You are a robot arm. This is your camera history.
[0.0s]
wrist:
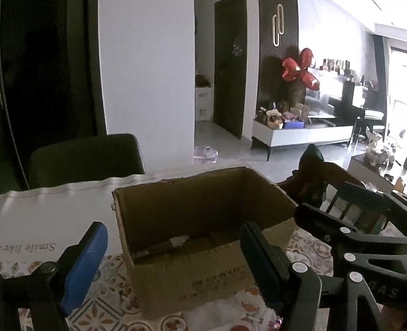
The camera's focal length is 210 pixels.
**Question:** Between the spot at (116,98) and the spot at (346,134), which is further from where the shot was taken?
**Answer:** The spot at (346,134)

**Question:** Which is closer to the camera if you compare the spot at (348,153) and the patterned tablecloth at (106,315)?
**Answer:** The patterned tablecloth at (106,315)

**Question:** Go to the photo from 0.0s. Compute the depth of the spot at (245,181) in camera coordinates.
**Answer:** ~38.5 centimeters

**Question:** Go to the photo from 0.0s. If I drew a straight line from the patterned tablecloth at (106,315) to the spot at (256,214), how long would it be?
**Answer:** ~30.5 centimeters

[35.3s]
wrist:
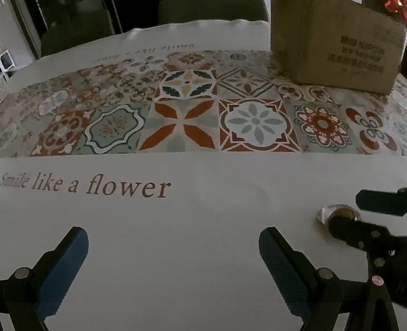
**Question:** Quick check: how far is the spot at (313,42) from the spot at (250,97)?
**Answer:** ~13.1 centimeters

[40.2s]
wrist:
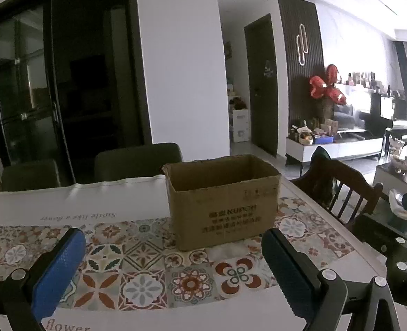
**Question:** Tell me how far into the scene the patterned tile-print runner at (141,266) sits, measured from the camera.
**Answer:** ~39.4 centimeters

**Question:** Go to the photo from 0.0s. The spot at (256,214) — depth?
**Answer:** ~37.2 centimeters

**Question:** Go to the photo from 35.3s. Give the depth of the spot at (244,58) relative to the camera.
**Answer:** ~36.4 centimeters

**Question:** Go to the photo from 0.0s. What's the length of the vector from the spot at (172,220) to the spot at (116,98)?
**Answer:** ~107.5 centimeters

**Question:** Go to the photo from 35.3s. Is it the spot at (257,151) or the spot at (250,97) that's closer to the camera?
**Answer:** The spot at (257,151)

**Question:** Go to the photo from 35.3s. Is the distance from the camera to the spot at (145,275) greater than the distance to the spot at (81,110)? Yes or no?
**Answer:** No

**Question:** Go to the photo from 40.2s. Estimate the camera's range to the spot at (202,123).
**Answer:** ~158.9 centimeters

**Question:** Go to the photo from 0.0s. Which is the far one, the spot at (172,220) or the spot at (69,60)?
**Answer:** The spot at (69,60)

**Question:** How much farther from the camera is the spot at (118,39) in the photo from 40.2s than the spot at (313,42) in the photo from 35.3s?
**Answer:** 113.6 centimeters

